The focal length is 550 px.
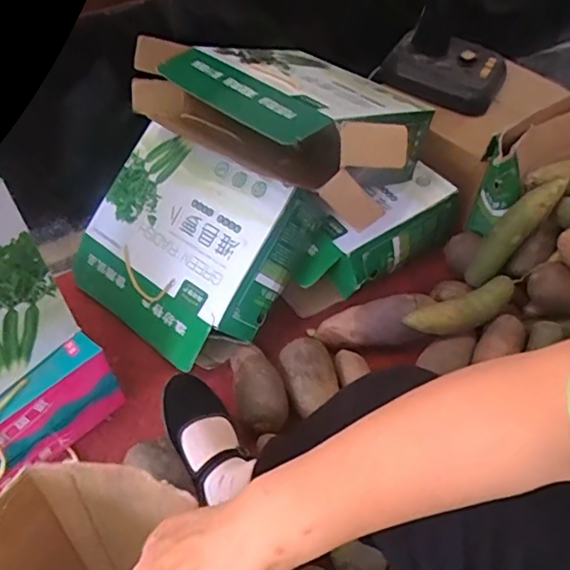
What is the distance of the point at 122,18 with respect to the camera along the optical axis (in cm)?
107.2

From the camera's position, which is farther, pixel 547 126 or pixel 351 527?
pixel 547 126

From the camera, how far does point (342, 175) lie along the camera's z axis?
80.2 cm

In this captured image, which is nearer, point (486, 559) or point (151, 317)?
point (486, 559)

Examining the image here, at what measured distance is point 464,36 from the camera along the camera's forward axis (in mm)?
1232

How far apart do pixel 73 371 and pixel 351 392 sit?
0.48m

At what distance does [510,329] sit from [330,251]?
320mm

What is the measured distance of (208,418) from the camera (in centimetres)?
72.3

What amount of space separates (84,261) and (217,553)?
82.7 centimetres

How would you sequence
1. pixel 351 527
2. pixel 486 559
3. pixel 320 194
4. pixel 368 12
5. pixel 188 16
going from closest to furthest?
pixel 351 527
pixel 486 559
pixel 320 194
pixel 188 16
pixel 368 12

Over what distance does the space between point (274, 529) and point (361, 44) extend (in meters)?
1.33

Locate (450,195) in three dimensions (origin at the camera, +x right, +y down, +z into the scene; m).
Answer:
(0.292, -0.158, 0.971)

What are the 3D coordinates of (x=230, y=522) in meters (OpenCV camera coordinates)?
(-0.031, 0.133, 0.308)

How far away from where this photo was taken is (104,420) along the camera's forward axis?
2.798 feet

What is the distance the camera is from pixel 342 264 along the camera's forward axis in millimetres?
944

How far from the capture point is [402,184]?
1007mm

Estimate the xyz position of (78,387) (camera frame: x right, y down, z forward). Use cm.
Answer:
(-29.0, 14.5, 77.5)

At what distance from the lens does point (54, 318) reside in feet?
2.56

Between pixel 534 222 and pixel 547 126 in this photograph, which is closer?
pixel 534 222

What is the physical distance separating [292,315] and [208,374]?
0.19m

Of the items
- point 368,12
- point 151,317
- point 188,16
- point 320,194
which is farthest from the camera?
point 368,12

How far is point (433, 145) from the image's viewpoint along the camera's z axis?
1.08 m

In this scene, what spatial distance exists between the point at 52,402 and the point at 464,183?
0.82m
